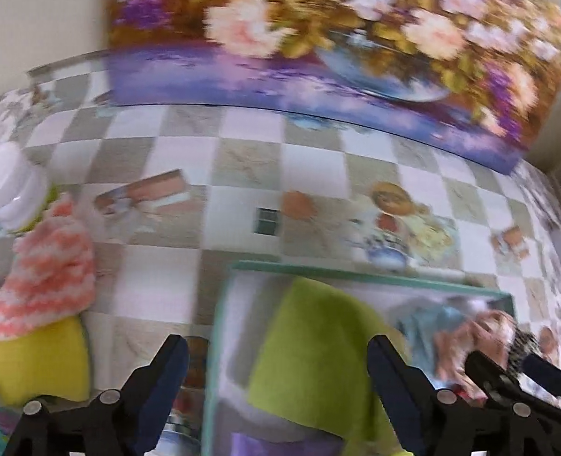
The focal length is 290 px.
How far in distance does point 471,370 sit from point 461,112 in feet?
1.035

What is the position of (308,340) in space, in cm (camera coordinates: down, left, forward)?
(7.5, -1.9, 18.2)

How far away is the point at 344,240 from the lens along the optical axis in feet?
0.834

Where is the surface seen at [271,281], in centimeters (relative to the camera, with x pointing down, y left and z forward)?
(4.1, 0.7, 22.0)

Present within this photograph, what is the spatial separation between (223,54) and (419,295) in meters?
0.310

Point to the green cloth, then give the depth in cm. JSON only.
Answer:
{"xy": [314, 354], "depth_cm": 17.8}

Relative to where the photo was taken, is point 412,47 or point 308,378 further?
point 412,47

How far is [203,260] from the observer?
226mm

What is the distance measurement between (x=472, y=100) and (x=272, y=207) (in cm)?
29.9

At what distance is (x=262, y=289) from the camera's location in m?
0.219

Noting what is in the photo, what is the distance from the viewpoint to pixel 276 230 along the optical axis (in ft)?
0.813

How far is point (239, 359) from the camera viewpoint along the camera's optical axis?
0.193 meters

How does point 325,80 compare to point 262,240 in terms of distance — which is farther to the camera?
point 325,80

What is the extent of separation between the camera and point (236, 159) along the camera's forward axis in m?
0.276

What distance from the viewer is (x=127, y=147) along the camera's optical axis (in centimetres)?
26.7

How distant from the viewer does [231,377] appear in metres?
0.186

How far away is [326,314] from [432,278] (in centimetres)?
14.1

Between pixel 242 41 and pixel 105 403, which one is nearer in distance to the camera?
pixel 105 403
